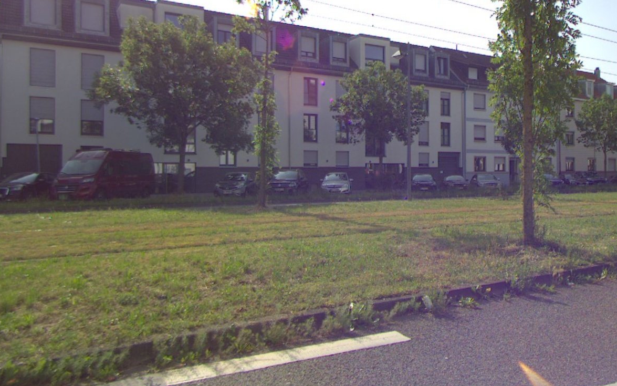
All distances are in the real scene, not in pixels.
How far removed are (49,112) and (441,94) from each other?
31875 mm

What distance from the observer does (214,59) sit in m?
25.3

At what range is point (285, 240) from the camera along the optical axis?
8.12m

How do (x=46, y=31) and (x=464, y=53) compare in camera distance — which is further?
(x=464, y=53)

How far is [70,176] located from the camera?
23881 millimetres

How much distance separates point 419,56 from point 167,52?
27.9 metres

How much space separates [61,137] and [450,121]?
105 ft

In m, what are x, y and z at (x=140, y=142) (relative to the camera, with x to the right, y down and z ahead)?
(-10.93, -3.26, 36.05)

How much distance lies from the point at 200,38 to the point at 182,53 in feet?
3.86

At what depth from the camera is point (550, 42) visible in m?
7.49

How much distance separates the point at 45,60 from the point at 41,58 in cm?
29

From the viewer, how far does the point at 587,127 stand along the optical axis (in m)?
48.1

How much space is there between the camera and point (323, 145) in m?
42.1

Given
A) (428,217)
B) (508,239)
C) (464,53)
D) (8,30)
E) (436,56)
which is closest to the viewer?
(508,239)

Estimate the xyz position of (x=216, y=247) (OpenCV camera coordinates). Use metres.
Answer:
(-1.29, 0.74, 7.76)

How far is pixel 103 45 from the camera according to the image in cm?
3451

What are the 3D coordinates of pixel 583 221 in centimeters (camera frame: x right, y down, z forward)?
(570, 60, 1011)

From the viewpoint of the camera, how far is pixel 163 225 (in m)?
11.4

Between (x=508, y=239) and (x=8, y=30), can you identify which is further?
(x=8, y=30)

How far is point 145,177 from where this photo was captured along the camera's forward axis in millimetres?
28741

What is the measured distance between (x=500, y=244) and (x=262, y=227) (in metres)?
4.98

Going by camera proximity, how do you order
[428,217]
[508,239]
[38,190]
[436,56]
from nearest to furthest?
1. [508,239]
2. [428,217]
3. [38,190]
4. [436,56]
